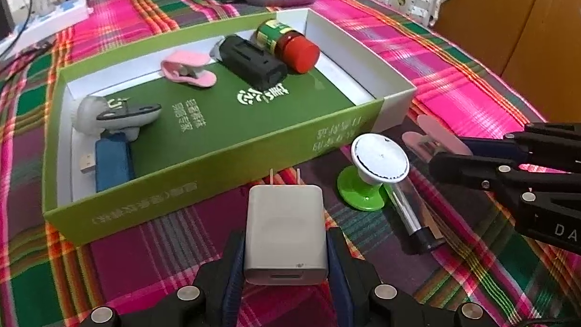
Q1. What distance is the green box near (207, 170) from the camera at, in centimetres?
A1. I'd say 14.0 cm.

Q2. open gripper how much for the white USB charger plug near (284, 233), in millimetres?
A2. 31 mm or so.

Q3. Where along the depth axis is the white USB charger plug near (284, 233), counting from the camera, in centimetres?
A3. Roughly 11.1 cm from the viewpoint.

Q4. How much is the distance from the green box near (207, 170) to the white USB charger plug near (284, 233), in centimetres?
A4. Around 5.3 cm.

